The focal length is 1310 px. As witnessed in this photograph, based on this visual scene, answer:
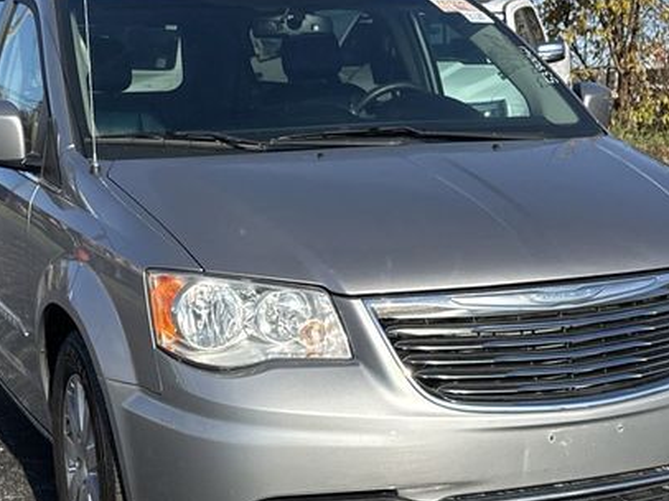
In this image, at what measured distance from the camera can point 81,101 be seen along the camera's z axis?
4.27m

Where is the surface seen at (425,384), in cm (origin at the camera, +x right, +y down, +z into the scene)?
(23, 33, 321)

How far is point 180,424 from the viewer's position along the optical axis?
318cm

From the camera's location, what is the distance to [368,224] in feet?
11.5

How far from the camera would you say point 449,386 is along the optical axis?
323 cm

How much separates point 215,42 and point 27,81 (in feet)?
2.29

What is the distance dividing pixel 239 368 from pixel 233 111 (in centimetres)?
143

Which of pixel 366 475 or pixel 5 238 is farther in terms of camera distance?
pixel 5 238

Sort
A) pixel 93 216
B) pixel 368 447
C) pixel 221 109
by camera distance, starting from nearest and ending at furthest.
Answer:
pixel 368 447 < pixel 93 216 < pixel 221 109

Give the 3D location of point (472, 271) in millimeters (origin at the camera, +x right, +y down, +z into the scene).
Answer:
(346, 52, 3284)

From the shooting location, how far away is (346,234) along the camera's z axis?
3.43 m

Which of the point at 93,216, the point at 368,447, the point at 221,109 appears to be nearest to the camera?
the point at 368,447

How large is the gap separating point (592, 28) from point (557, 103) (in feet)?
41.8

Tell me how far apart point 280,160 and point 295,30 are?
3.07 ft

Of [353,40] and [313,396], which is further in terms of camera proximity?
[353,40]

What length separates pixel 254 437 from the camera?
311 centimetres

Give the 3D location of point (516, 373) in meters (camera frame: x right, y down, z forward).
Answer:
(0.46, 0.31, 3.27)

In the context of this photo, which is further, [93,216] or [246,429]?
[93,216]

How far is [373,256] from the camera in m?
3.33

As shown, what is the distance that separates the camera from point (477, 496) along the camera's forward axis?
3213mm

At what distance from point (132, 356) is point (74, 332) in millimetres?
465

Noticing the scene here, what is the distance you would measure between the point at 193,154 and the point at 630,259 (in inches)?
55.6

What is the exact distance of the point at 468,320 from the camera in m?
3.25
